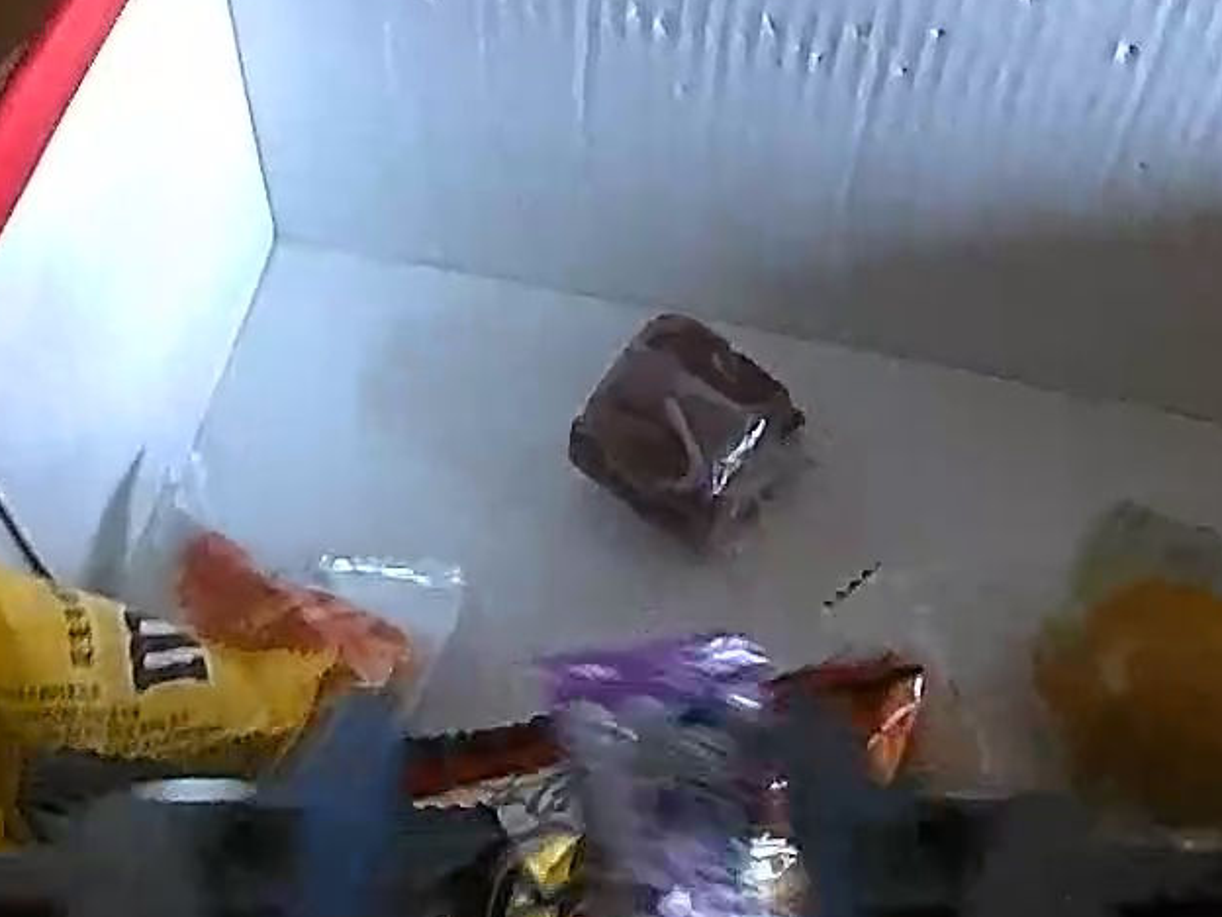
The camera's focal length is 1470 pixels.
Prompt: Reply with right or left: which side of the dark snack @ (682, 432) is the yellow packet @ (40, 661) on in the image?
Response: left

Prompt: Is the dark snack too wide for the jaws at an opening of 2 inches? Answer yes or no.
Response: no

